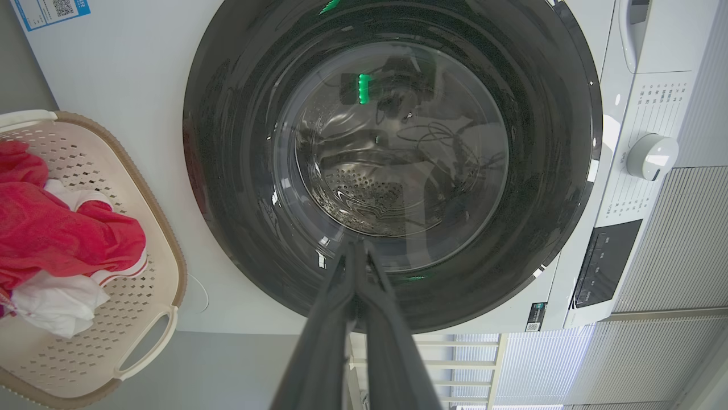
(1) What is the Euclidean distance between the basket near x=142, y=194 and the control panel near x=603, y=262 (metres)? Roughly is fine. Number only.
Solution: 0.61
(2) Next: the control panel near x=603, y=262 or the surface at x=264, y=114, which is closer to the camera?
Solution: surface at x=264, y=114
(3) depth from camera for the basket near x=142, y=194
Answer in metres. Roughly is fine. Number only.
Solution: 0.35
(4) Compared with the surface at x=410, y=38, is the surface at x=298, y=249 farther from the camera?
Solution: Yes
(5) What's the straight distance from the surface at x=264, y=114 over to the surface at x=582, y=56 (metres)? Roughly is fine. Number only.
Solution: 0.32
